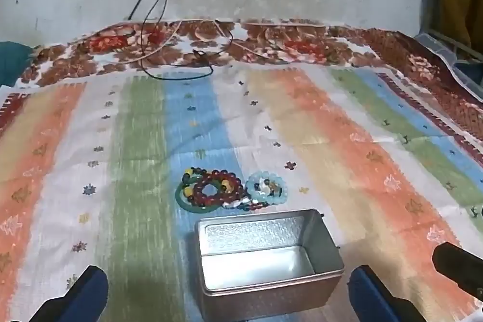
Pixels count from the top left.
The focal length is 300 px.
Determine whether the metal tin is narrower than 20 cm.
A: Yes
B: No
A
From this vantage point, how far off is the metal tin?
A: 35.3 cm
B: 112.9 cm
C: 76.6 cm
D: 52.0 cm
A
